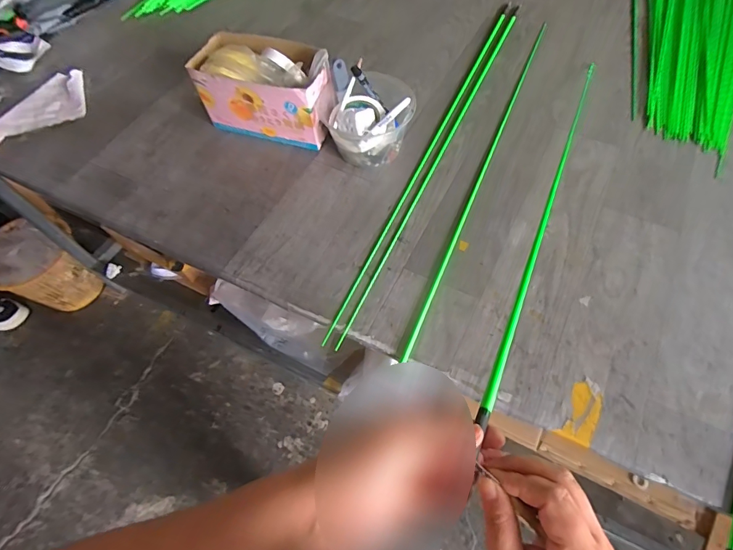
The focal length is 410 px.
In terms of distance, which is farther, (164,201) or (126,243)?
(126,243)

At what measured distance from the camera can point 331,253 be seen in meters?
0.652

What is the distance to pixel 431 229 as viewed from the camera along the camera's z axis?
0.668 metres

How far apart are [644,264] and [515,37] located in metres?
0.597

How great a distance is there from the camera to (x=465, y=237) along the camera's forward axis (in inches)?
25.67

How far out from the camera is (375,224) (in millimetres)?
675

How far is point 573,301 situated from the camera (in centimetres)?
58.9

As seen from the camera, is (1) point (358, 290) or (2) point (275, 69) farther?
(2) point (275, 69)

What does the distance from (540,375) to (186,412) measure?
46.27 inches

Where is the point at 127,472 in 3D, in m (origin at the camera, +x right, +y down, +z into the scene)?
(-0.715, 0.597, 1.273)

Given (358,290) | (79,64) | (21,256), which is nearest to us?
(358,290)

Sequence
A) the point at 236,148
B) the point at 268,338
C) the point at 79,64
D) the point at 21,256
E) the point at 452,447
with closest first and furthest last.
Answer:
1. the point at 452,447
2. the point at 236,148
3. the point at 79,64
4. the point at 268,338
5. the point at 21,256

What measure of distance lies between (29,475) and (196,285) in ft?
2.402

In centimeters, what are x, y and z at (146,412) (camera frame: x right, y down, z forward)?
(-70.8, 45.0, 137.1)

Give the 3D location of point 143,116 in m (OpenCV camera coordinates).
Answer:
(-0.429, -0.305, 0.849)

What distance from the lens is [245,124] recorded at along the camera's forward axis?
0.792m

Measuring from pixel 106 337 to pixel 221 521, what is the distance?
1536mm

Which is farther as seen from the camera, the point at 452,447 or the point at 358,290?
the point at 358,290

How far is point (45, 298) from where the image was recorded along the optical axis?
148.1cm

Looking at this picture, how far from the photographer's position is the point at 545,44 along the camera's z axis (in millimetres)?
893

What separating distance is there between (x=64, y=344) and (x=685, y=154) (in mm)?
1882

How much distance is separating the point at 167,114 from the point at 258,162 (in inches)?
9.35

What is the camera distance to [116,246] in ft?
4.856
